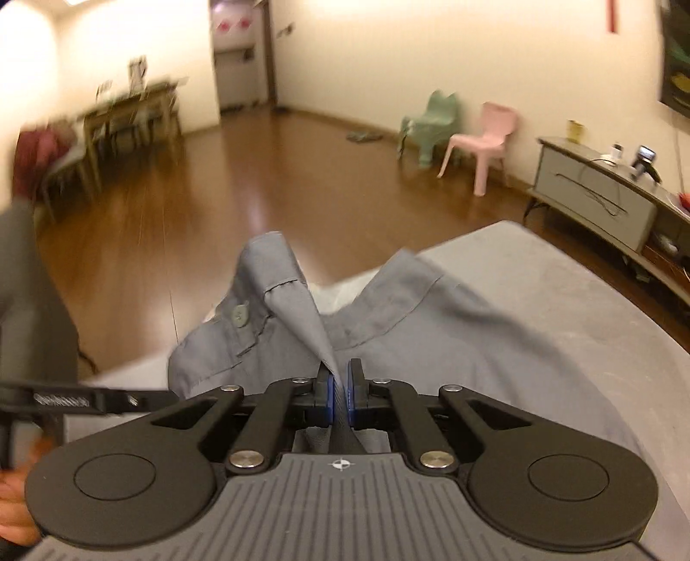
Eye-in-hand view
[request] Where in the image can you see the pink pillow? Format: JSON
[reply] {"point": null}
[request] Give the pixel coordinates of a green chair. Format: JSON
[reply] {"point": [431, 125]}
[request] Along the viewing direction, how far away is the spot at pixel <196, 298>? (Unit: mm) Format: JSON
[reply] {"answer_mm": 1113}
[request] Which is closer to the camera if you compare the pink chair and the spot at pixel <207, 80>? Format: JSON
[reply] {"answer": "pink chair"}
[request] how far is it the spot at pixel <424, 122> to the spot at pixel <617, 362>
(Unit: mm) Format: JSON
[reply] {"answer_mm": 1929}
